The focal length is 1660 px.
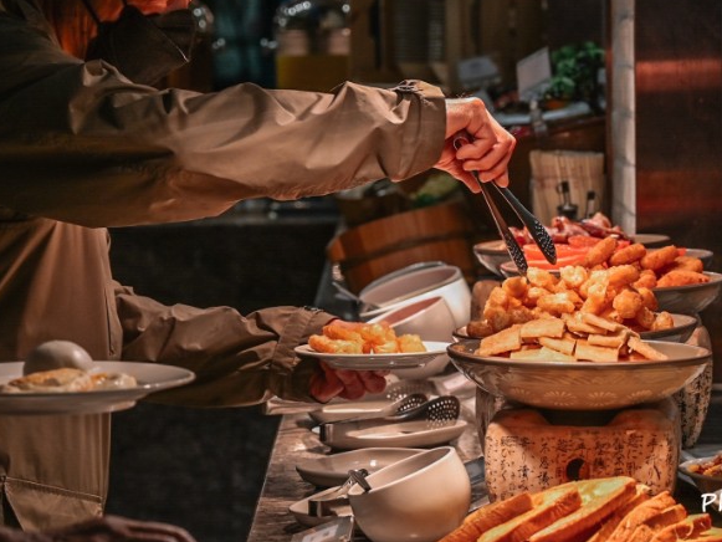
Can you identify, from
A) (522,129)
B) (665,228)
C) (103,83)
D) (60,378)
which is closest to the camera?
(60,378)

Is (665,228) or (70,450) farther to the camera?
(665,228)

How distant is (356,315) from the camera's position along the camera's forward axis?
13.8 feet

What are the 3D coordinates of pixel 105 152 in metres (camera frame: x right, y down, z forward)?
(-0.37, -0.17, 2.39)

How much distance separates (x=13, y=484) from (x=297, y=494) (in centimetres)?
47

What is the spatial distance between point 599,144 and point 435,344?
5.76 ft

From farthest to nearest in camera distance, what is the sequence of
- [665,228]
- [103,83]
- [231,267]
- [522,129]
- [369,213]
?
[231,267] > [369,213] > [522,129] > [665,228] > [103,83]

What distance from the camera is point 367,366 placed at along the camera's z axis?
2.79m

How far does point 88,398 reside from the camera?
5.82 ft

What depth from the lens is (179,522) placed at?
20.7 ft

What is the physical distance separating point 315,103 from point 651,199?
66.3 inches

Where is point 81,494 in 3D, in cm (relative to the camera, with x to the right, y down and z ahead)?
(-46, 37, 275)

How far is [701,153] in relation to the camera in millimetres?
3988

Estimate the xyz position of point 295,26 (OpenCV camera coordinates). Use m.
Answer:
(-0.30, -1.11, 7.52)

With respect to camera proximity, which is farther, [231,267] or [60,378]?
[231,267]

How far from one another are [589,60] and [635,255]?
1.90 m

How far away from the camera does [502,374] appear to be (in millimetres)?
2466

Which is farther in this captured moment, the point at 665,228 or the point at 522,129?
the point at 522,129

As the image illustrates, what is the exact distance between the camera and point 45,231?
2.72 meters

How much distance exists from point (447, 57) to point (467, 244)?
6.58ft

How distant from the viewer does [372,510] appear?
233cm

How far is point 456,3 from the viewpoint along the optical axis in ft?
21.6

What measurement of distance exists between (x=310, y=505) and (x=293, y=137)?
578 millimetres
